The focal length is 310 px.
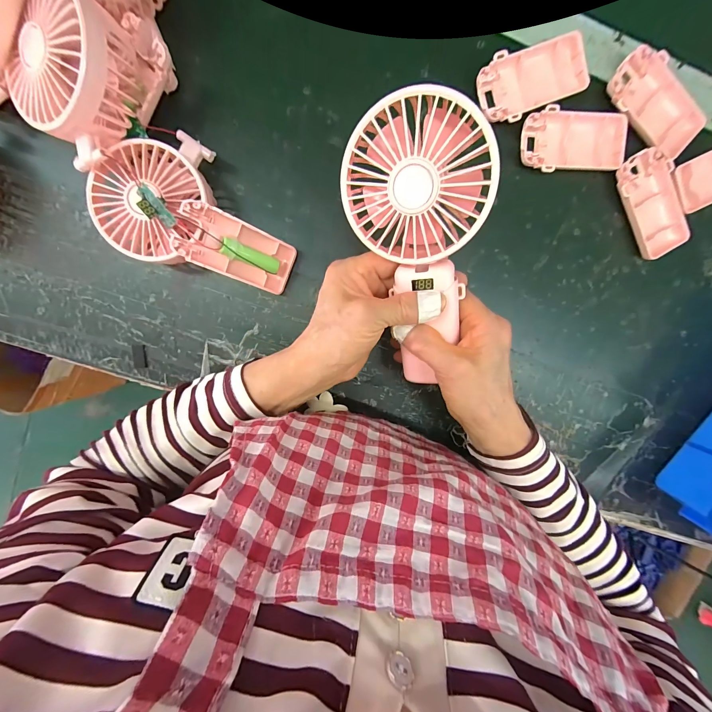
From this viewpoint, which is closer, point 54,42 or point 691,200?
point 54,42

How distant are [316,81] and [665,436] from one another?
1.672 ft

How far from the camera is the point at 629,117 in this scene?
11.23 inches

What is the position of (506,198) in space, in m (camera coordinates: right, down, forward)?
(0.143, -0.150, 0.299)

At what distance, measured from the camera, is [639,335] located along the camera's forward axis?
33.2 centimetres

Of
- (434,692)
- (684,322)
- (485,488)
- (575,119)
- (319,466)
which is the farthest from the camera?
(684,322)

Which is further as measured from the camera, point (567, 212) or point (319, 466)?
point (567, 212)

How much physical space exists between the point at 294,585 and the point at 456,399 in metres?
0.142

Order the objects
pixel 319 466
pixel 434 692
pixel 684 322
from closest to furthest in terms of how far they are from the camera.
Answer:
pixel 434 692, pixel 319 466, pixel 684 322

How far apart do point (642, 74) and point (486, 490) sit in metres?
0.388

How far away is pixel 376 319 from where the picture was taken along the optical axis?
0.203 metres

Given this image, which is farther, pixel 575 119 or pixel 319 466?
pixel 575 119

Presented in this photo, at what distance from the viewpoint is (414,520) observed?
0.171 meters

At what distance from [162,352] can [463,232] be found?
285 mm

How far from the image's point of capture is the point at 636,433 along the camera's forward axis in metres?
0.348

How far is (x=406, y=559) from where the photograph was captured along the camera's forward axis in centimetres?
15.6

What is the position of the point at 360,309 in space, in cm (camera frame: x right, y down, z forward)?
(0.3, -3.0, 20.0)

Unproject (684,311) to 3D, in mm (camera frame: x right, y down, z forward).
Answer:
(347, -47, 332)

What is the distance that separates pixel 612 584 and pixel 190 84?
532 mm

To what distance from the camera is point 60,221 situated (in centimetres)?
28.2

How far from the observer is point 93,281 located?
0.292 metres

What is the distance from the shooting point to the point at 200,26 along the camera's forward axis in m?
0.266

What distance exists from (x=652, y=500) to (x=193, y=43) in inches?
25.80
